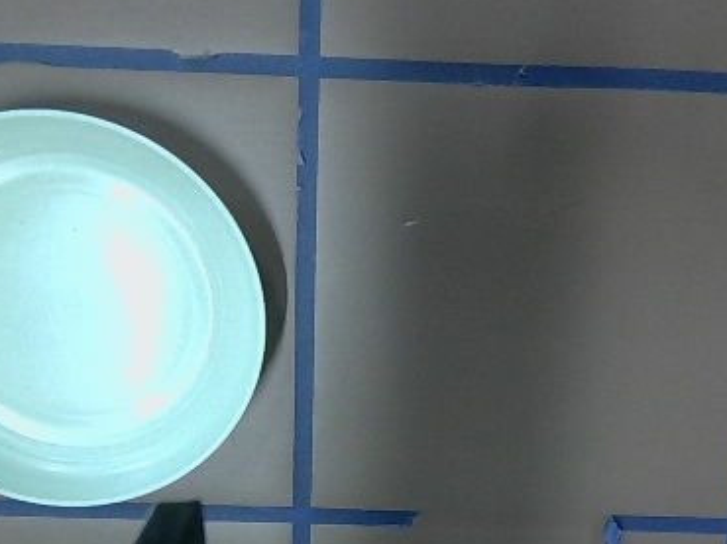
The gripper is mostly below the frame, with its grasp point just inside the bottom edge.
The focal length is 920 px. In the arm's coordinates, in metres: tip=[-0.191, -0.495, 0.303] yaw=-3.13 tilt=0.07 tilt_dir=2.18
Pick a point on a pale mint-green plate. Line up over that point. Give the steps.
Pale mint-green plate: at (57, 315)
Spot straight below the gripper: (426, 221)
Gap right in the picture ≈ -0.183 m
Gap up in the picture ≈ -0.042 m
Picture right, in the arm's axes = (cos(yaw), sin(yaw)) = (cos(-3.13), sin(-3.13)) = (-1.000, -0.012)
Picture up, in the arm's axes = (-sin(yaw), cos(yaw)) = (0.012, -1.000)
Move = gap right · picture right + gap up · picture up = -0.183 · (-1.000, -0.012) + (-0.042) · (0.012, -1.000) = (0.182, 0.044) m
Goal = tip + move = (-0.191, -0.495) + (0.182, 0.044) = (-0.009, -0.451) m
Distance to move = √(0.182² + 0.044²) = 0.187 m
Lined up already (within 0.02 m)? 0.187 ≥ 0.02, so no
